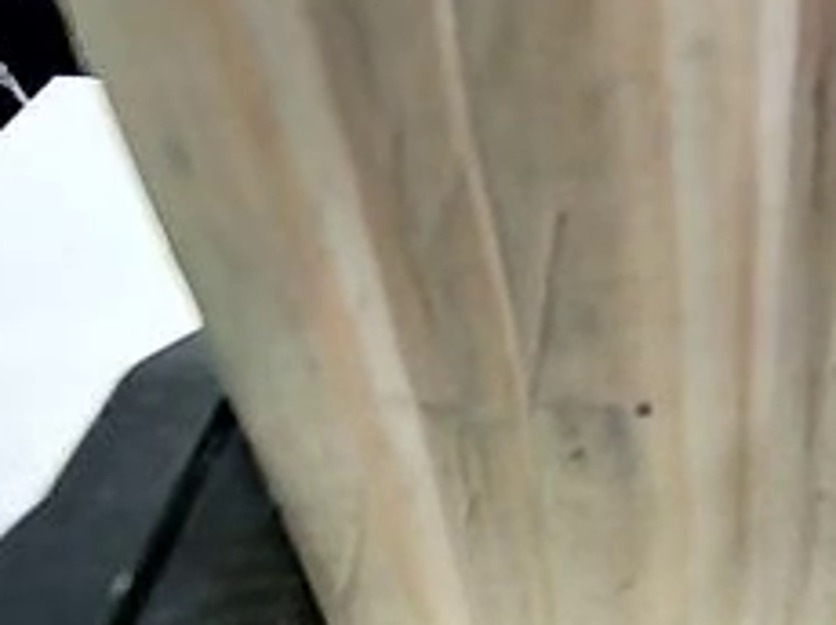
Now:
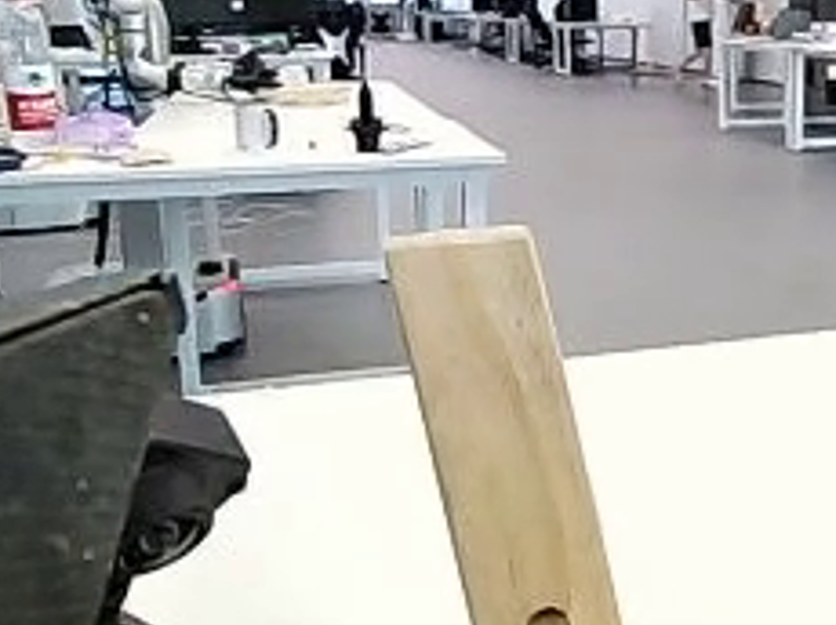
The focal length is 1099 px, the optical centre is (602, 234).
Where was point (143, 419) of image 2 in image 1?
on the gripper
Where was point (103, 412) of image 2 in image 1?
on the gripper
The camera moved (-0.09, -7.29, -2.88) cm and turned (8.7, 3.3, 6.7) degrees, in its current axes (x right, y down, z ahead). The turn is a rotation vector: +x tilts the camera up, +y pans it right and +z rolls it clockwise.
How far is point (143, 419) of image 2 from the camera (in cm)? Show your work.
Same point in image 1: it moves with the camera, so can't triangulate
Estimated depth ≈ 9.3 cm
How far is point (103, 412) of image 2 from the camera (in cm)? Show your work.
Same point in image 1: it moves with the camera, so can't triangulate
Estimated depth ≈ 8.7 cm
